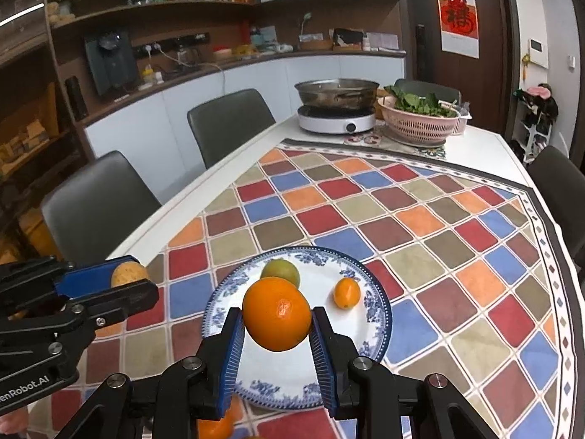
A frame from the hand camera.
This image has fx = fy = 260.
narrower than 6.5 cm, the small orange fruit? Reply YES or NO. YES
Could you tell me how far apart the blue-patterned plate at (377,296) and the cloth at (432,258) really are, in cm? approx. 11.9 cm
